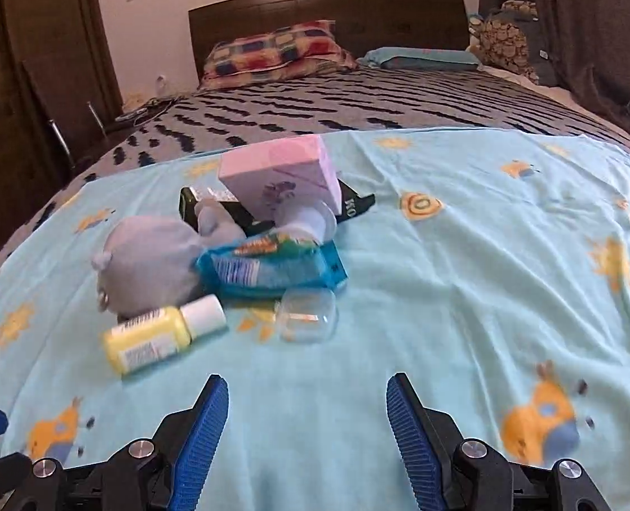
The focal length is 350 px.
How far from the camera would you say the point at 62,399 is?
179mm

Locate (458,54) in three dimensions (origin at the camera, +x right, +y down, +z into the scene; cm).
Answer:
(68.6, -98.7, 137.0)

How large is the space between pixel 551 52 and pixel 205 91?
60.48 inches

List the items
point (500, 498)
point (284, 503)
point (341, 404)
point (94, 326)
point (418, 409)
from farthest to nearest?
point (94, 326) > point (341, 404) > point (284, 503) > point (418, 409) > point (500, 498)

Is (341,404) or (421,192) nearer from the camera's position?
(341,404)

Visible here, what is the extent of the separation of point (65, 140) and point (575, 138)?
1.773 metres

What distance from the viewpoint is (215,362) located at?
0.196 m

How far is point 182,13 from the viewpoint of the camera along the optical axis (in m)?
1.475

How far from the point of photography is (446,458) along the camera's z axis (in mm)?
68

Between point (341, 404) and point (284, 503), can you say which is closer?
point (284, 503)

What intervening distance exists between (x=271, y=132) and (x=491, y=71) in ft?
4.526

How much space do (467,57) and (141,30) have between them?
1745 mm

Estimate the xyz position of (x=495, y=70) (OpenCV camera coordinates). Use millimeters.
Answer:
(877, -935, 1358)

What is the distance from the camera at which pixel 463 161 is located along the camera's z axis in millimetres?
398

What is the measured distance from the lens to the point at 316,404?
165 millimetres

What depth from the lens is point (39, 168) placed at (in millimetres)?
1128

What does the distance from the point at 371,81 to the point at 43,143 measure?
53.75 inches

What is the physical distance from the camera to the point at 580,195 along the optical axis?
31.5 centimetres

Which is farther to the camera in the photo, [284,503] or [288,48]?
[288,48]

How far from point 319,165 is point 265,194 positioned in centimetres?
5.1

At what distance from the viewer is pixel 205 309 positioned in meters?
0.210

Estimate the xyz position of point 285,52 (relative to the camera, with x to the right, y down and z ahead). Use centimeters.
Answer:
(-12.0, -90.3, 134.2)

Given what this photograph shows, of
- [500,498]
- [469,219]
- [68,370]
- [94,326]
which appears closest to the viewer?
[500,498]
